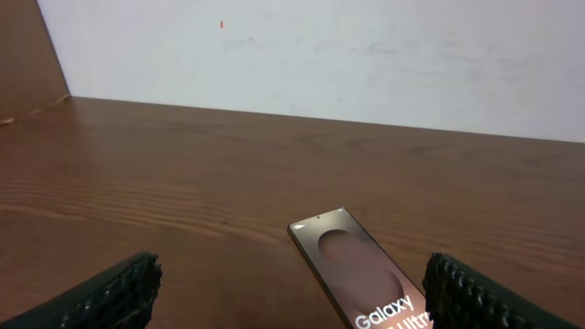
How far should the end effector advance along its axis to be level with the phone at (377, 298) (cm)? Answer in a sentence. Counting only the direction the gripper points, the phone at (377, 298) is ahead of the jaw tips by 11.3cm.
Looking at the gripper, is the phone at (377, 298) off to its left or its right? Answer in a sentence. Relative to the gripper, the phone at (377, 298) is on the right.
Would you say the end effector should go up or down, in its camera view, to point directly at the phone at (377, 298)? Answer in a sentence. For the fingers to point right at the phone at (377, 298), the wrist-cam view says move down.
